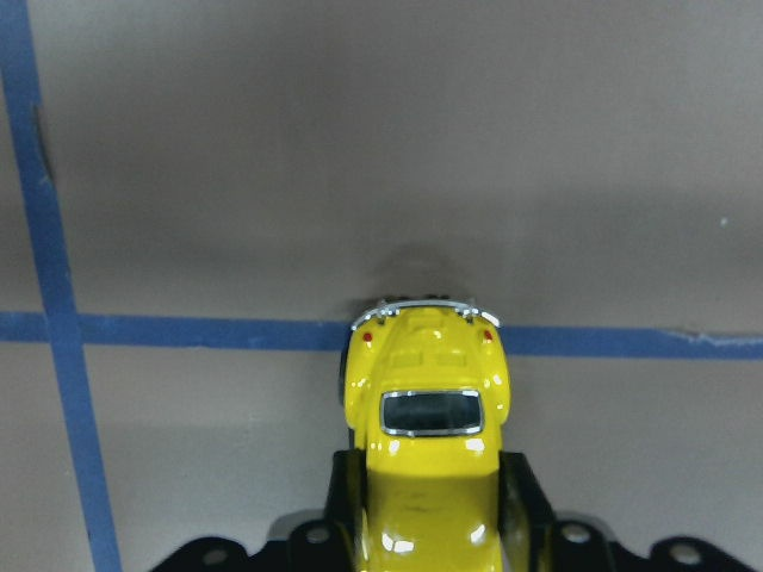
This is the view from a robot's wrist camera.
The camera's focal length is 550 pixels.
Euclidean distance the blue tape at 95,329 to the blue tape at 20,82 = 72 mm
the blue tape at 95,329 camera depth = 170 mm
